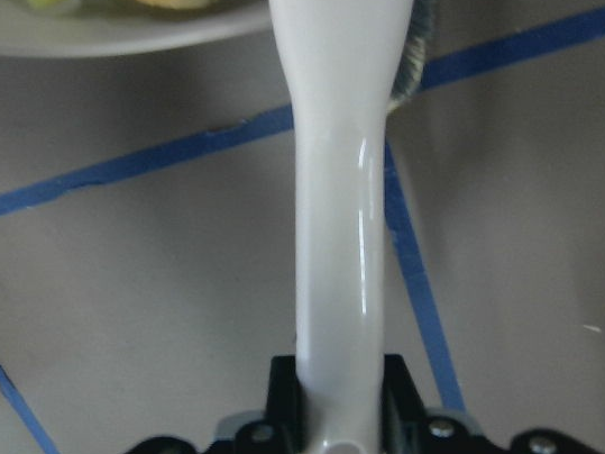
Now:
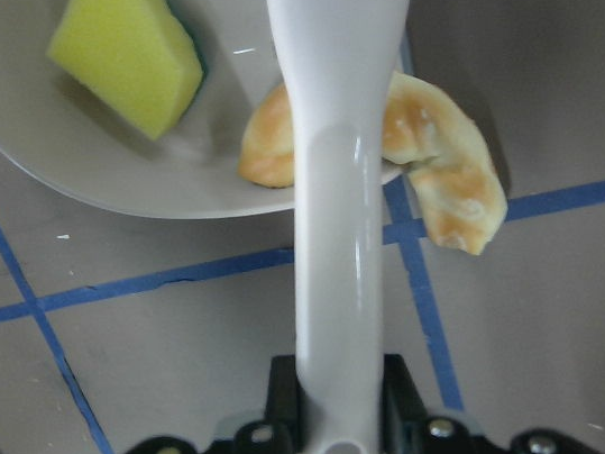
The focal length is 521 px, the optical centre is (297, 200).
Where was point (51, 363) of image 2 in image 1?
out of view
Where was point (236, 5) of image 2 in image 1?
out of view
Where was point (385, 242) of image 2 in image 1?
hidden
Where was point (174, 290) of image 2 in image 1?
[79, 199]
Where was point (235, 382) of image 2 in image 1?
[164, 310]
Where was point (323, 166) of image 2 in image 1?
moved
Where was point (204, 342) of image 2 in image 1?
[123, 263]
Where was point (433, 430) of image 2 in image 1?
on the gripper
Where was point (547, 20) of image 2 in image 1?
out of view
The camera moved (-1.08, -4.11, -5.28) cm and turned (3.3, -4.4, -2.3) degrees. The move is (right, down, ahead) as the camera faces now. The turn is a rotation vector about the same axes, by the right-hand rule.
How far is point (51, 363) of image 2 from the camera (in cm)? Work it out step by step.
In image 1: out of view, so can't triangulate
Depth ≈ 34.5 cm
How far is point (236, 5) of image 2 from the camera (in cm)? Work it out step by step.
In image 1: out of view, so can't triangulate
Depth ≈ 22.8 cm
